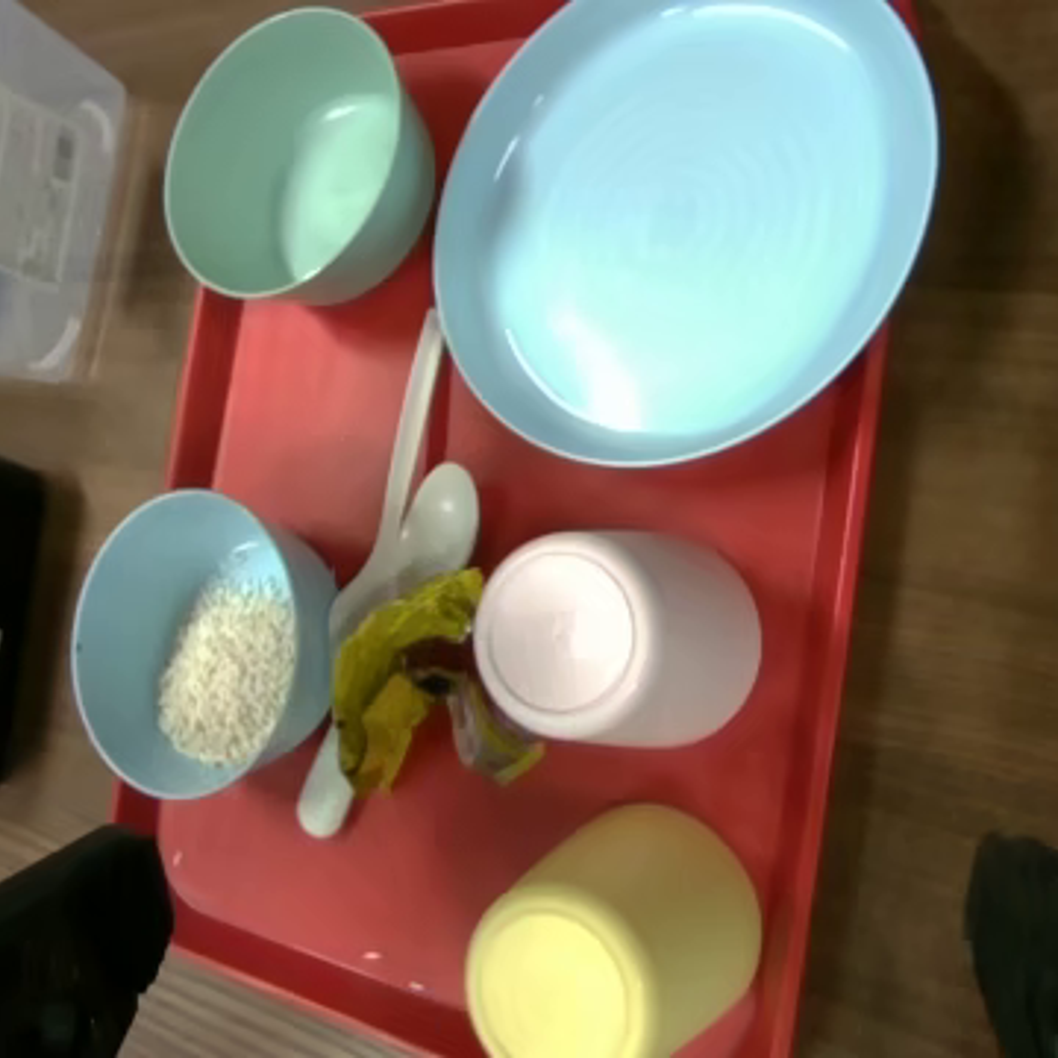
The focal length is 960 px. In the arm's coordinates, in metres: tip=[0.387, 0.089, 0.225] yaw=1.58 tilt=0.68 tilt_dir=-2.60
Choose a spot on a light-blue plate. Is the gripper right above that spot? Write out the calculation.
Light-blue plate: at (689, 186)
Spot straight below the gripper: (837, 732)
Offset right in the picture ≈ -0.046 m
Offset up in the picture ≈ 0.193 m
Picture right, in the arm's axes = (cos(yaw), sin(yaw)) = (cos(1.58), sin(1.58)) = (-0.009, 1.000)
Picture up, in the arm's axes = (-sin(yaw), cos(yaw)) = (-1.000, -0.009)
Move = offset right * picture right + offset up * picture up = -0.046 * (-0.009, 1.000) + 0.193 * (-1.000, -0.009) = (-0.193, -0.048) m
Target = tip + move = (0.387, 0.089) + (-0.193, -0.048) = (0.194, 0.041) m
Length of the move = sqrt((-0.193)^2 + (-0.048)^2) = 0.199 m
Lined up (within 0.02 m)? 0.199 >= 0.02, so no
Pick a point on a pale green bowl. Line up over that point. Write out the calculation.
Pale green bowl: at (298, 174)
Spot straight below the gripper: (837, 732)
Offset right in the picture ≈ -0.229 m
Offset up in the picture ≈ 0.239 m
Picture right, in the arm's axes = (cos(yaw), sin(yaw)) = (cos(1.58), sin(1.58)) = (-0.009, 1.000)
Picture up, in the arm's axes = (-sin(yaw), cos(yaw)) = (-1.000, -0.009)
Move = offset right * picture right + offset up * picture up = -0.229 * (-0.009, 1.000) + 0.239 * (-1.000, -0.009) = (-0.237, -0.231) m
Target = tip + move = (0.387, 0.089) + (-0.237, -0.231) = (0.150, -0.142) m
Length of the move = sqrt((-0.237)^2 + (-0.231)^2) = 0.331 m
Lined up before the move (within 0.02 m)? 0.331 >= 0.02, so no
